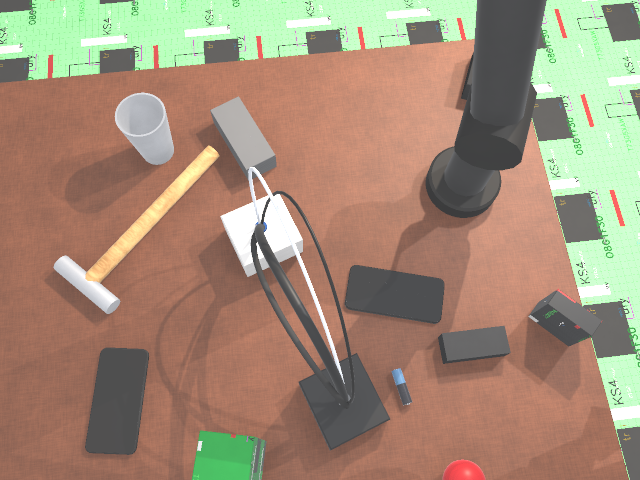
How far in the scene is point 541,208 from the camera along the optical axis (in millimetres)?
979

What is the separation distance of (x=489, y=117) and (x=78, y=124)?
0.669 m

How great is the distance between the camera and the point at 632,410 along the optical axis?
1623 millimetres

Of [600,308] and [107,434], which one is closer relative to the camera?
[107,434]

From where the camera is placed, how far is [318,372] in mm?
759

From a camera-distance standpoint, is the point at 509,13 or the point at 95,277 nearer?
the point at 509,13

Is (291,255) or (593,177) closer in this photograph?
(291,255)

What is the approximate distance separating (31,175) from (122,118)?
199mm

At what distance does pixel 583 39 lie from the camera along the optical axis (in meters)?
2.022

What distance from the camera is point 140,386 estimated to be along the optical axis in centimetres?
86.8

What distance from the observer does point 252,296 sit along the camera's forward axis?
923 millimetres

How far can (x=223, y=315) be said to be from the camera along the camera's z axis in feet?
2.995

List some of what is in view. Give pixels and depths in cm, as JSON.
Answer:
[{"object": "phone", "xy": [117, 401], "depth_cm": 86.1}, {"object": "cup", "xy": [144, 120], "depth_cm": 96.3}]

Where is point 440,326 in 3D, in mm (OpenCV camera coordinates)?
(180, 129, 912)

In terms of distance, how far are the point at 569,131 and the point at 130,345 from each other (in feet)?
5.054

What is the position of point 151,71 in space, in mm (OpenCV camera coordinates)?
(-291, -291, 1054)

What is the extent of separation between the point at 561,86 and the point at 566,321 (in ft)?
4.394

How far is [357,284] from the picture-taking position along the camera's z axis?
0.923 m
